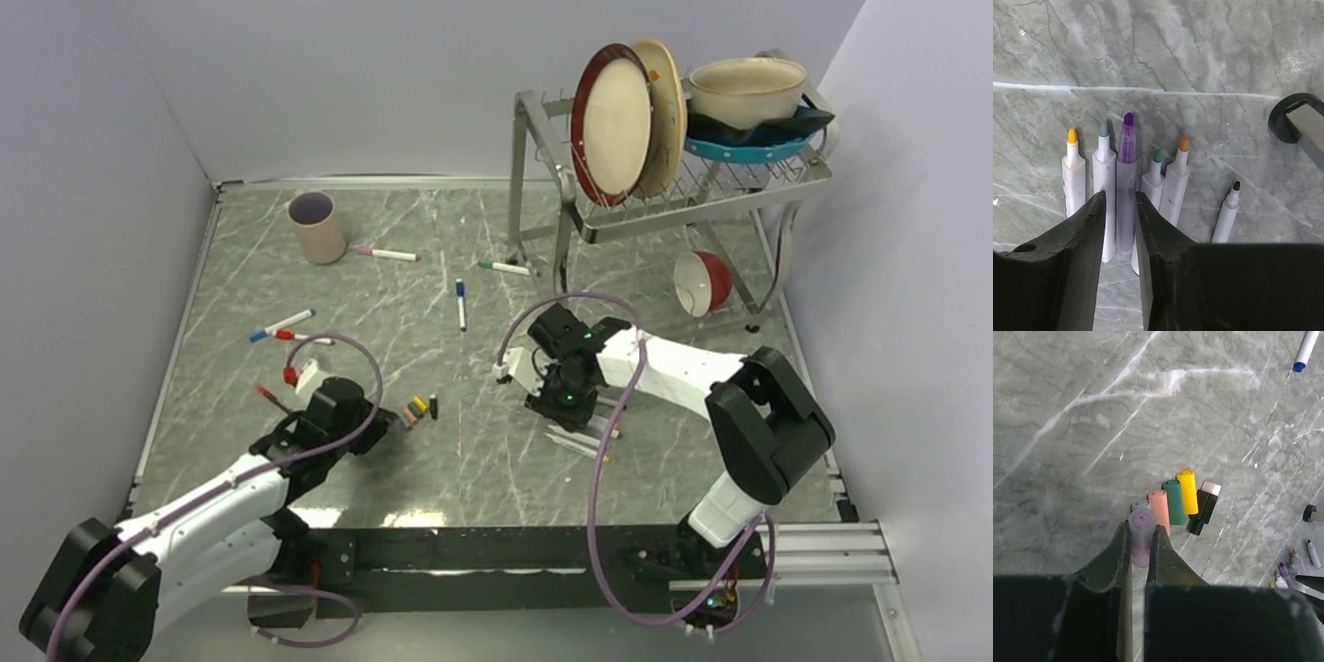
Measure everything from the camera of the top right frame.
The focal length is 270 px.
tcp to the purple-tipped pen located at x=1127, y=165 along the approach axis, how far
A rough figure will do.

0.01m.

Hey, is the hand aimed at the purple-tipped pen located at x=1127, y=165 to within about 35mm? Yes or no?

Yes.

